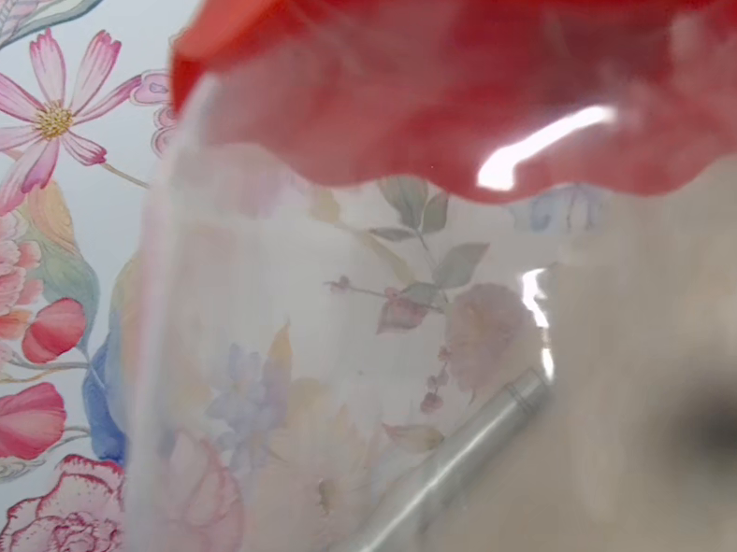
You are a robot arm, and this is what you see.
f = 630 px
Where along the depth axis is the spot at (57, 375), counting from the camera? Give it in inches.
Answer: 17.6in
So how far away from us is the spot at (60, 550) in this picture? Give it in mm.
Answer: 449mm
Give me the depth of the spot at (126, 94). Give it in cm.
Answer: 45.6cm
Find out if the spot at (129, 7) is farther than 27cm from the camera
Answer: yes
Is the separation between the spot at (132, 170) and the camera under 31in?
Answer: yes
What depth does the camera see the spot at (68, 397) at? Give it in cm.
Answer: 44.8cm
